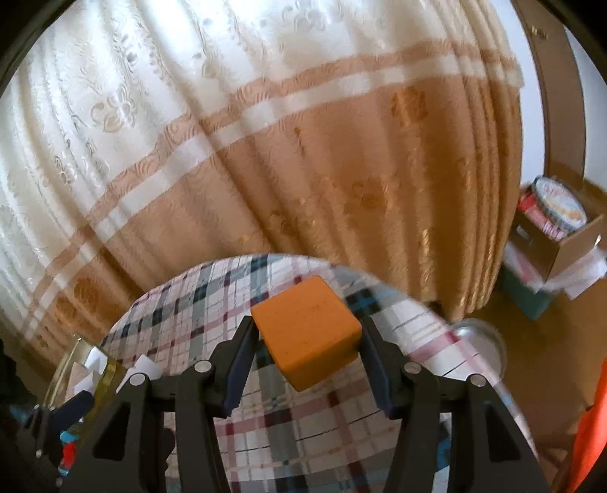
narrower than 2 cm, the orange block? (Y/N)

N

